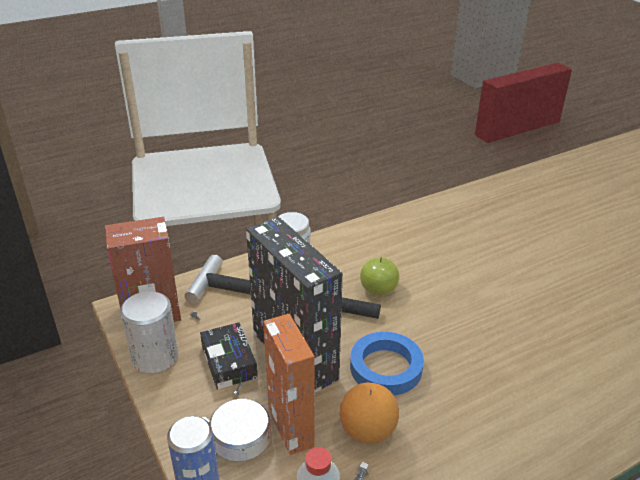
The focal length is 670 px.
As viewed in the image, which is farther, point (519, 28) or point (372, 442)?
point (519, 28)

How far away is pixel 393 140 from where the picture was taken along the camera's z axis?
333.9 cm

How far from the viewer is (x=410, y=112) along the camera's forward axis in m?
3.600

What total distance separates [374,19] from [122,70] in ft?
10.318

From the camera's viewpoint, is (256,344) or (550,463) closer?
(550,463)

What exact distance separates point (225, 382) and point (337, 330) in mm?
194

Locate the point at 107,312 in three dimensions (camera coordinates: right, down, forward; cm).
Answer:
(-36.5, 12.4, 115.1)

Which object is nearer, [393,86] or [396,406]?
[396,406]

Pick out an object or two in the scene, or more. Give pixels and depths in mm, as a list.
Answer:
- box [296, 292]: 912 mm

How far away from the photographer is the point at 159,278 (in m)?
1.072

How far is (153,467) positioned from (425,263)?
40.13 inches

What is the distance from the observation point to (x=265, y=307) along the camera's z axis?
3.368ft

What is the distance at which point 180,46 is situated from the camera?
6.802 ft

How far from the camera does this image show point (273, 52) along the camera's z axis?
430.6 cm

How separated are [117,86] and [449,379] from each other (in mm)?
3323

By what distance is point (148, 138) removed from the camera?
334.2 centimetres

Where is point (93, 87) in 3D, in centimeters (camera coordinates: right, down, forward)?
(-129.8, -87.4, 384.3)

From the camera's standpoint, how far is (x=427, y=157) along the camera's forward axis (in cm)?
320.1
